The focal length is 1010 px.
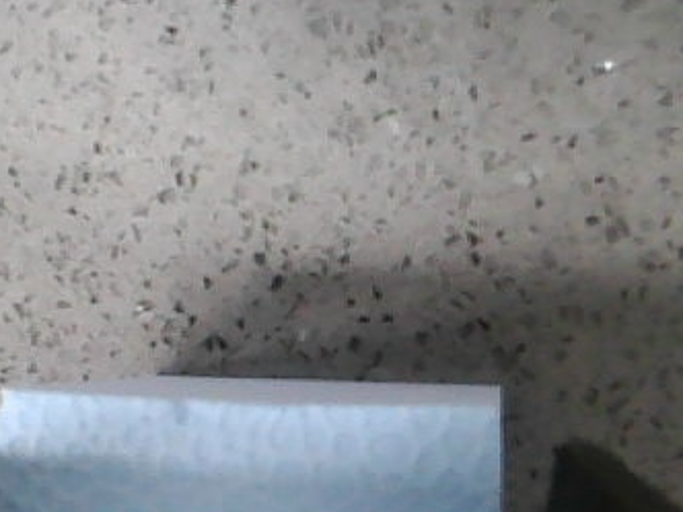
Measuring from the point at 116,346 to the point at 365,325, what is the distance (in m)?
0.044

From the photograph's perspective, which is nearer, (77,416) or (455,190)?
(77,416)

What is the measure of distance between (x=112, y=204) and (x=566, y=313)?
0.264 ft

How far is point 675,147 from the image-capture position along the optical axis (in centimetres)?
16.8

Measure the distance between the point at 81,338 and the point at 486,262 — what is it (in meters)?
0.072

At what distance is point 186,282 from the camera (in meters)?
0.176

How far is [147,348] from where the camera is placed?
0.578 feet

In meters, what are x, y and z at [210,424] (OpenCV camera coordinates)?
(-0.014, 0.018, 0.108)

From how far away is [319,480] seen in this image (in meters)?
0.105

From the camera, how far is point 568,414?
16.6 centimetres

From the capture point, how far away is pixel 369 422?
4.19 inches

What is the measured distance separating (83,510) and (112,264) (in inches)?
3.05

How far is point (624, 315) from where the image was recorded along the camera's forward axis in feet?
0.546

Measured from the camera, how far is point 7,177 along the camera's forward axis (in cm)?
18.3

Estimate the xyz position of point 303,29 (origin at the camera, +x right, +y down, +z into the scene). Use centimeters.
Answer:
(-0.7, -4.0, 17.8)

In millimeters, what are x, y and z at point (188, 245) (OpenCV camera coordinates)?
(-27, -2, 177)

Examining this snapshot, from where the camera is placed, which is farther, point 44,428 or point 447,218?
point 447,218

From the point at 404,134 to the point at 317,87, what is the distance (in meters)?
0.017

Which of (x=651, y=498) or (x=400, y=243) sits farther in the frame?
(x=400, y=243)

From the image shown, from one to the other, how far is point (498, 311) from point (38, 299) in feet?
0.267

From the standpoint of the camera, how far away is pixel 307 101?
17.6cm
